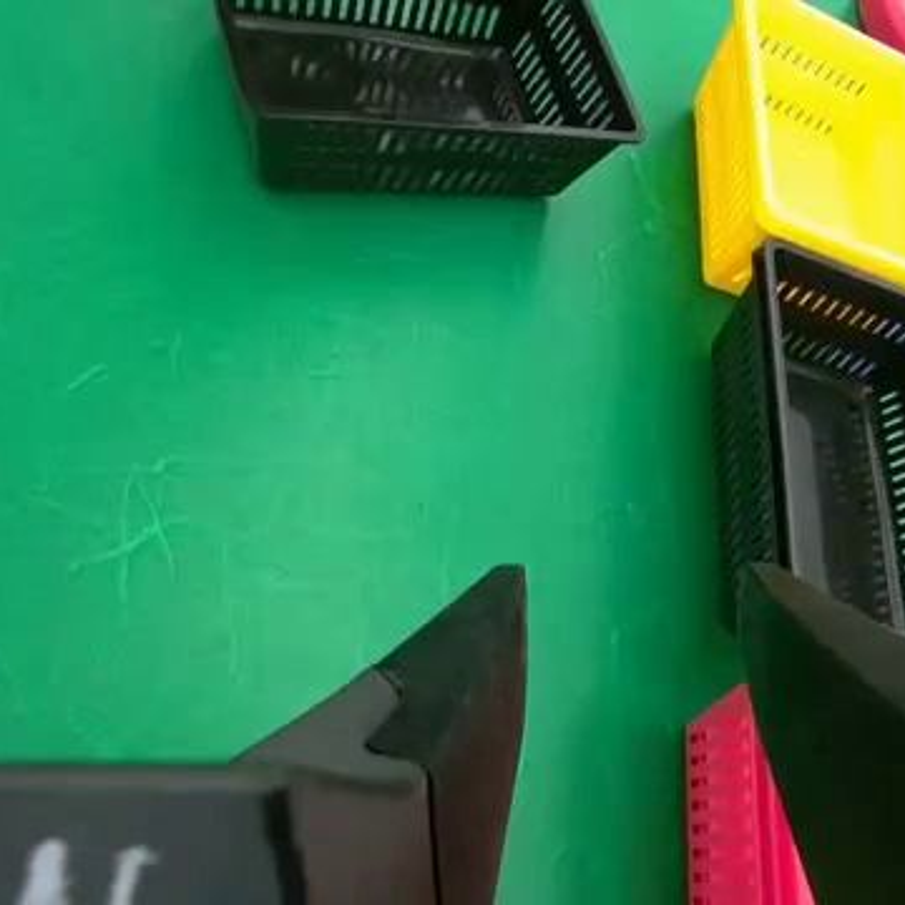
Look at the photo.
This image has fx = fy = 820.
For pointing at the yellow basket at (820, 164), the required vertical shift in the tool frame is up.
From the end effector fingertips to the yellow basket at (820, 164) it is 0.386m.
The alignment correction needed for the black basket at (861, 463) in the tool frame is 0.123m to the right and 0.074m down.
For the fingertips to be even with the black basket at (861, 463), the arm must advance 0.239m.
